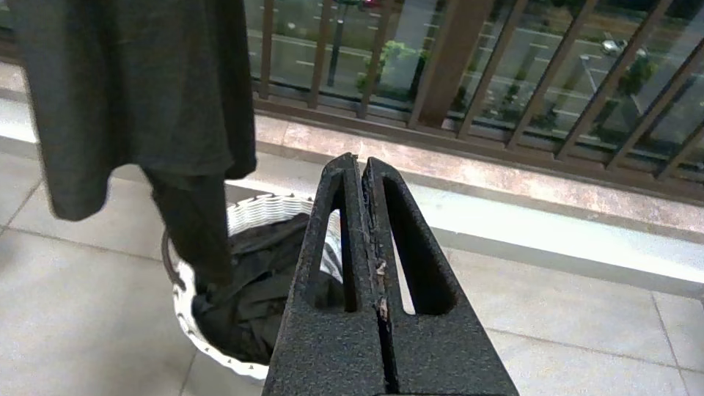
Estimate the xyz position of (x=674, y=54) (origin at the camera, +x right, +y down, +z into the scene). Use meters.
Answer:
(0.684, -0.307, 1.039)

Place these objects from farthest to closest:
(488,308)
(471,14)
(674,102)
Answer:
(488,308) > (674,102) > (471,14)

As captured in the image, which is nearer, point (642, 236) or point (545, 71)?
point (545, 71)

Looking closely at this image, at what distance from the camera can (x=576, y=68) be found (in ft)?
3.556

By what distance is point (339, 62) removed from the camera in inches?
45.62

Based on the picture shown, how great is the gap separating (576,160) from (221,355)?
3.198 feet

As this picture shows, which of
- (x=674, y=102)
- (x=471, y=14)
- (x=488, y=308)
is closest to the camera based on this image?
(x=471, y=14)

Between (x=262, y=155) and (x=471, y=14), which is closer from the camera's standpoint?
(x=471, y=14)

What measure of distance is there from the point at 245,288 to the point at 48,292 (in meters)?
0.589

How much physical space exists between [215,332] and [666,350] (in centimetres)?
118.8

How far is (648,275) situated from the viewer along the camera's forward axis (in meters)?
1.394

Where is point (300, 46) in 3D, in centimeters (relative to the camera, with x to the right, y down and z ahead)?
(-12.7, -36.9, 113.2)

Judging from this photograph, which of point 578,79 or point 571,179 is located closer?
point 578,79

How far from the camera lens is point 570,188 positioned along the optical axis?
124.3 centimetres

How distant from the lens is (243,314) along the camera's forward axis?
83.7cm

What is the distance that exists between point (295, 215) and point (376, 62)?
41.9 centimetres

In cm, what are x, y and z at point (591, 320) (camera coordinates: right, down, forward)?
(64.7, 33.2, 133.4)

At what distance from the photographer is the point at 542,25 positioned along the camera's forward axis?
3.348 feet

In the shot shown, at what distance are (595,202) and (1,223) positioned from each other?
1.536 m

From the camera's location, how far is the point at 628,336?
1.324m

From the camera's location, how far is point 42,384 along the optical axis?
98.4 centimetres

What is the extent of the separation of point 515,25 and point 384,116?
37.6 centimetres

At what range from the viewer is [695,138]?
1151 mm
